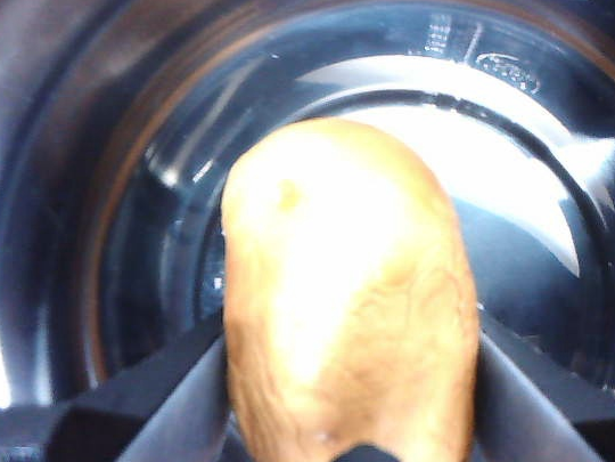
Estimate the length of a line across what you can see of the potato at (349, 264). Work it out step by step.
Real size ~ 5.7 cm
Opposite edges: (348, 121), (352, 447)
Apparent size = sqrt((352 - 348)**2 + (447 - 121)**2) = 326 px
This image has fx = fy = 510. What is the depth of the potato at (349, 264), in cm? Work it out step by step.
Depth = focal length * real size / apparent size = 510 * 5.7 / 326 = 8.9 cm
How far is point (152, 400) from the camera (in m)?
0.072
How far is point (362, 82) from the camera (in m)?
0.178
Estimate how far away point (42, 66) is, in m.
0.113
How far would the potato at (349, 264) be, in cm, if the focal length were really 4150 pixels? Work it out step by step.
Depth = focal length * real size / apparent size = 4150 * 5.7 / 326 = 72.6 cm
